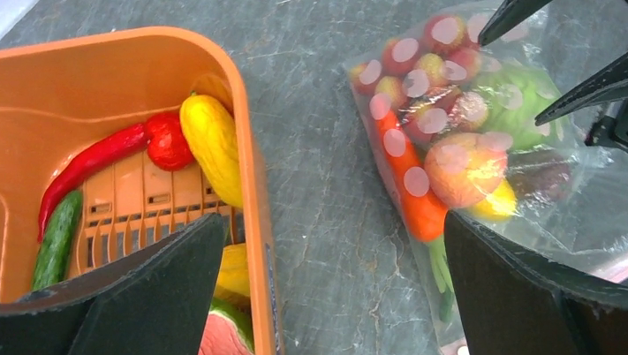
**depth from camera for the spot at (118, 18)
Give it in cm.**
51.7 cm, roughly.

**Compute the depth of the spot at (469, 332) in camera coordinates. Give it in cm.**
Close to 11.8 cm.

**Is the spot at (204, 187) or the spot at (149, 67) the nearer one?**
The spot at (149, 67), I think.

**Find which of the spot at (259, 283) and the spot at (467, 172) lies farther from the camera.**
The more distant is the spot at (467, 172).

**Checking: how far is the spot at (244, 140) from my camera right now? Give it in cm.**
I'd estimate 26.6 cm.

